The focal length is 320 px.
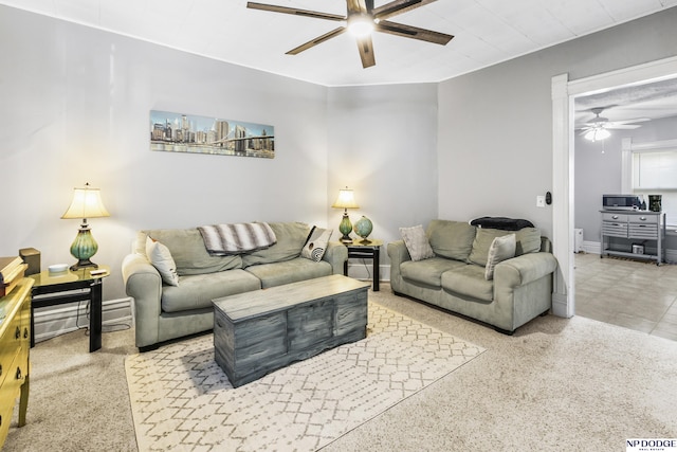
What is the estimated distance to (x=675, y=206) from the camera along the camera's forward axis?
19.5ft

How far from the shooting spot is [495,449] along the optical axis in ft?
5.14

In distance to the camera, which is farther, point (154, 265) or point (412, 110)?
point (412, 110)

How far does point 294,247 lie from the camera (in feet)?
12.9

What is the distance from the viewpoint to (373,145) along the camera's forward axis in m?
4.59

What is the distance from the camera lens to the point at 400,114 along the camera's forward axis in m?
4.50

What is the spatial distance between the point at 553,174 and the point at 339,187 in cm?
260

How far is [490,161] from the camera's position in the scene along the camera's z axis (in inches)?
153

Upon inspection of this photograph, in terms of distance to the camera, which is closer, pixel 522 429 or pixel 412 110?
pixel 522 429

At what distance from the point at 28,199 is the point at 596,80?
5198mm

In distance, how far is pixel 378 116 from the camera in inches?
179

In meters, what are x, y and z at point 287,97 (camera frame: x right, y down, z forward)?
(-0.68, -1.69, 4.28)

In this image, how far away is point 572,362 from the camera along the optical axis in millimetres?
2371

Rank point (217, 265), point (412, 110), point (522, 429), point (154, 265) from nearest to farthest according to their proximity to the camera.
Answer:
point (522, 429) < point (154, 265) < point (217, 265) < point (412, 110)

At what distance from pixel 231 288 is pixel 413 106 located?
335 centimetres

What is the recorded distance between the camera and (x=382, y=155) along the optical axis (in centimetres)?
459

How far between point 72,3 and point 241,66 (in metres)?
1.59

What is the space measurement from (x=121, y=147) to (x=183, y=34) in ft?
4.14

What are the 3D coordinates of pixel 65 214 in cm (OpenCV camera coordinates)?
(-231, -10, 274)

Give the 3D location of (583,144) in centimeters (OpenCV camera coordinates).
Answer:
(505, -168, 669)

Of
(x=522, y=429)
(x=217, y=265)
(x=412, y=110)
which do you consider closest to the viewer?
(x=522, y=429)

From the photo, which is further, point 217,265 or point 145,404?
point 217,265

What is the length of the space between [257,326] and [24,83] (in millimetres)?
2910
